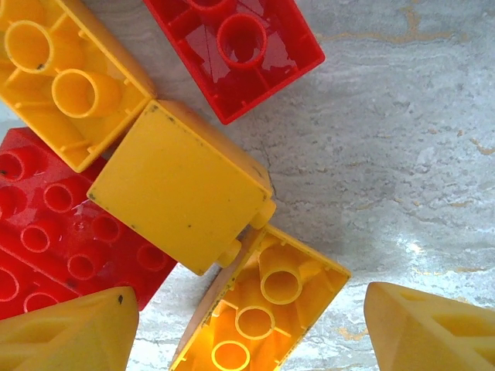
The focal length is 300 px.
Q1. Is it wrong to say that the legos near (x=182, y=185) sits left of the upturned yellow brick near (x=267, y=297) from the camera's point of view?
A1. no

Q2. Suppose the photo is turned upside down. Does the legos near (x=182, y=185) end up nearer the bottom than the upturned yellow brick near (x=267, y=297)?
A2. yes

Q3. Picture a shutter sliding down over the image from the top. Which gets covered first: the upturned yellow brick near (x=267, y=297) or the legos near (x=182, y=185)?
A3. the legos

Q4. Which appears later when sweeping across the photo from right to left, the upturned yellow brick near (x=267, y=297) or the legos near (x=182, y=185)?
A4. the legos

